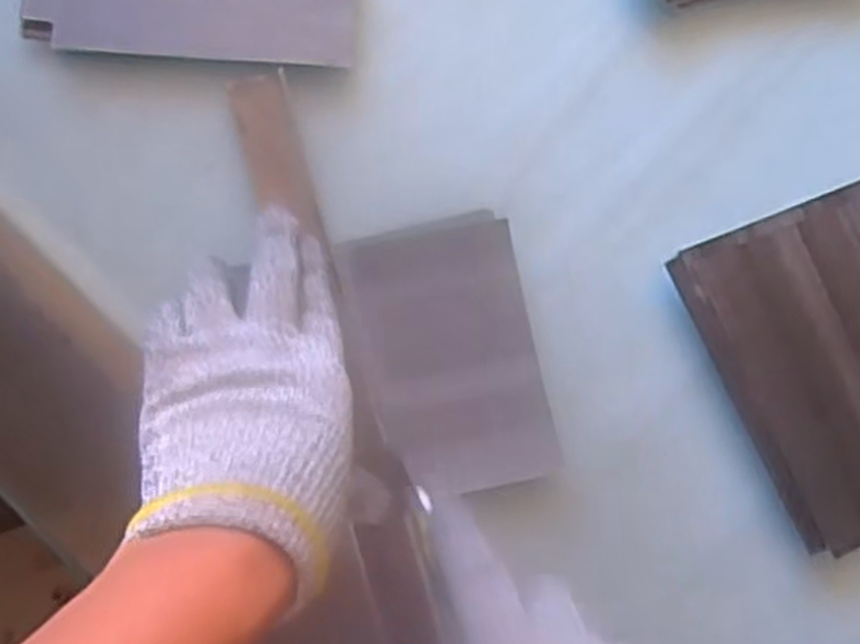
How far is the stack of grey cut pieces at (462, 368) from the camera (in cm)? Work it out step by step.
Edge pixels: (416, 224), (477, 492)
Real size ≈ 12.7 cm
Apparent size = √((477 - 416)² + (492 - 224)²) = 275 px
Focal length ≈ 920 px
Distance from the camera = focal length × real size / apparent size = 920 × 12.7 / 275 = 42.5 cm
